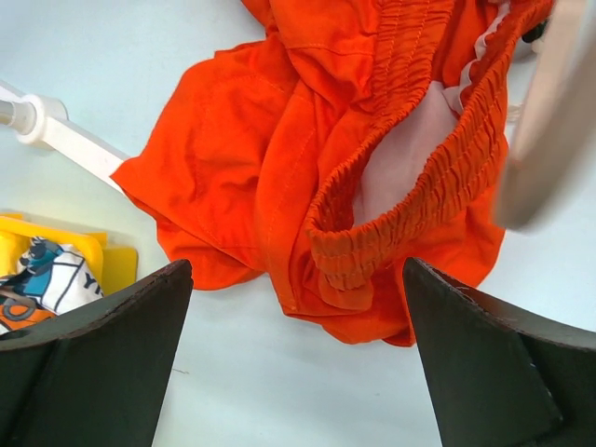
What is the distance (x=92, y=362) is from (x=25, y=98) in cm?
43.7

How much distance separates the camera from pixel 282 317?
298 mm

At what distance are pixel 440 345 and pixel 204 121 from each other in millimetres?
199

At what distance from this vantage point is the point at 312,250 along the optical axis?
0.522ft

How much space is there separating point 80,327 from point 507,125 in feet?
0.806

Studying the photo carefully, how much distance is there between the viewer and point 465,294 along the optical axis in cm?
10.2

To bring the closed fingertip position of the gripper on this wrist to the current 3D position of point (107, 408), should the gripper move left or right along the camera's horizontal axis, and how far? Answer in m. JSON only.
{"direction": "left", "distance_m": 0.044}

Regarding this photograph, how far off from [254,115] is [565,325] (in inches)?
8.55

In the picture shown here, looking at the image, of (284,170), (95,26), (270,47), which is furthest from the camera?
(95,26)

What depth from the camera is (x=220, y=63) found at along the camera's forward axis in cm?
24.8

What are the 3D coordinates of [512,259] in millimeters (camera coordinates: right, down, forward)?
(135, 21, 230)

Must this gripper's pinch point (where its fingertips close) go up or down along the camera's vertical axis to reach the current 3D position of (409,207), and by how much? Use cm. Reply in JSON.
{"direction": "up", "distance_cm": 2.6}

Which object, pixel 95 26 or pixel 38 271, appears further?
pixel 95 26

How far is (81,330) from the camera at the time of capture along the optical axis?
0.260ft

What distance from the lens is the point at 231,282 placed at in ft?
0.929

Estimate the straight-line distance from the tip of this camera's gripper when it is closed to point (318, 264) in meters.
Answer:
0.017

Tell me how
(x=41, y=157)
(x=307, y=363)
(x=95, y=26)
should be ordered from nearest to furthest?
(x=307, y=363), (x=95, y=26), (x=41, y=157)

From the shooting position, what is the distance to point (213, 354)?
0.327 metres

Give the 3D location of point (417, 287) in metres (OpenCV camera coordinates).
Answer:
(0.042, 0.022, 0.132)

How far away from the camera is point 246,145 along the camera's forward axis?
247 millimetres

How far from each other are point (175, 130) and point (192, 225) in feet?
0.220

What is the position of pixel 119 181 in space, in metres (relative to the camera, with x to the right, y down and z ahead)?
(-0.129, -0.032, 0.257)

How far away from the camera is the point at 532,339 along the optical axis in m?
0.068

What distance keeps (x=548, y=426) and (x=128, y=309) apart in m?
0.098

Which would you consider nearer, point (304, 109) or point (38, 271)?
point (304, 109)

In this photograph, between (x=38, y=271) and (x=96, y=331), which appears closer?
(x=96, y=331)

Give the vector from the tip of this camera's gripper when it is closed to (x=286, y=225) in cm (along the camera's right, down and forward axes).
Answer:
(-0.7, -1.8, 6.9)
